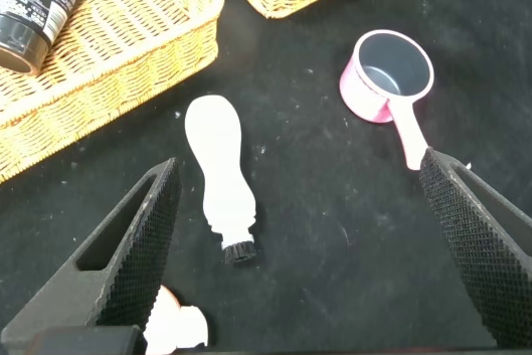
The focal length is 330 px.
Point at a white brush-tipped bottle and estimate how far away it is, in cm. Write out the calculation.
Position in the image: (212, 123)
Edges: (206, 96), (239, 259)
Size in pixels = sqrt((239 - 206)^2 + (259 - 96)^2) = 166 px
Physical size ≈ 14.7 cm
Distance = focal length * physical size / size in pixels = 330 * 14.7 / 166 = 29.2 cm
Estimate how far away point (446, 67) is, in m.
0.423
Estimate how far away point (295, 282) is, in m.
0.280
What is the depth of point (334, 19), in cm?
41.3
